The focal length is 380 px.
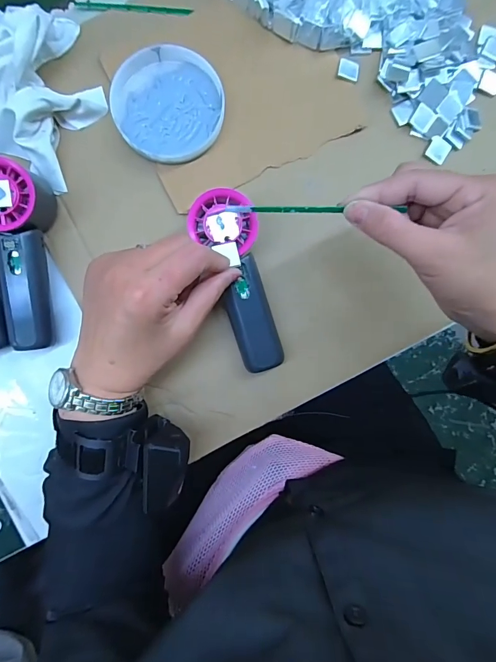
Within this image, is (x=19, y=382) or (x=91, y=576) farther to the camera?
(x=19, y=382)

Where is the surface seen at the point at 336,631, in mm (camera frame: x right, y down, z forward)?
(44, 149, 193)

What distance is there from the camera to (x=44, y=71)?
1.127 ft

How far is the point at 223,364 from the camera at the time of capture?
0.358m

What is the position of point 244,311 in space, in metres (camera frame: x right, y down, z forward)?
(-0.003, -0.017, 0.328)

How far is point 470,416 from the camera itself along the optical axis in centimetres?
109.6

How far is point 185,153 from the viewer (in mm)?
339

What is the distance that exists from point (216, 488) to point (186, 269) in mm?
307

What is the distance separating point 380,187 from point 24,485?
39.4cm

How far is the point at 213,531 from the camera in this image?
0.404 m

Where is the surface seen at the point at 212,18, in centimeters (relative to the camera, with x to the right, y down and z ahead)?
(-3.4, -29.7, 35.2)

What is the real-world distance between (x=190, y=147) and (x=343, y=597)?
35.4 cm

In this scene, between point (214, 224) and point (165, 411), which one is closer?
point (214, 224)

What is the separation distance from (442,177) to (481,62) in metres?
0.226

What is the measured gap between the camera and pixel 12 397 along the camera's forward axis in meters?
0.352

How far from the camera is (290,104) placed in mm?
357

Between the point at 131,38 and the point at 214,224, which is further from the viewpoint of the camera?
the point at 131,38

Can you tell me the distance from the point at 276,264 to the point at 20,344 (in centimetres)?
24.0

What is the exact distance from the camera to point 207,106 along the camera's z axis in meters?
0.351

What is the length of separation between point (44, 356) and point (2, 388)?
0.155ft

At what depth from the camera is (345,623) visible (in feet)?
0.643
